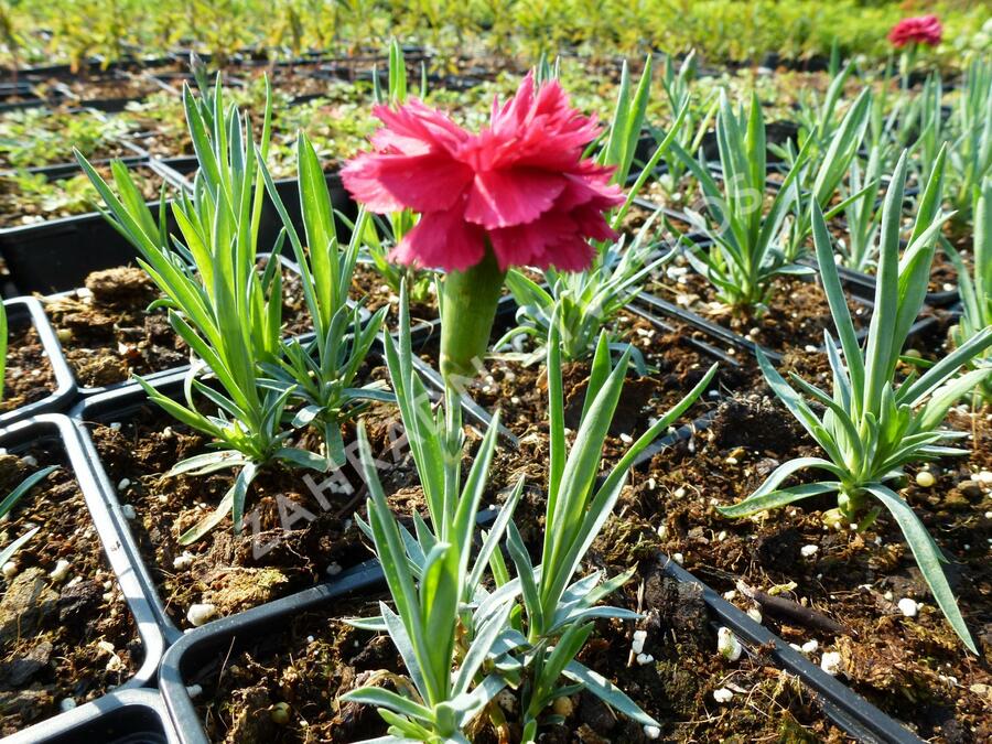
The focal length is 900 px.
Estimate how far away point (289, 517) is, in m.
0.301
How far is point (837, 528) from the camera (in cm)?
31.5
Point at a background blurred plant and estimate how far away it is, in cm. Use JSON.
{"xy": [743, 213], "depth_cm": 41.3}
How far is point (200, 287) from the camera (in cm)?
30.2
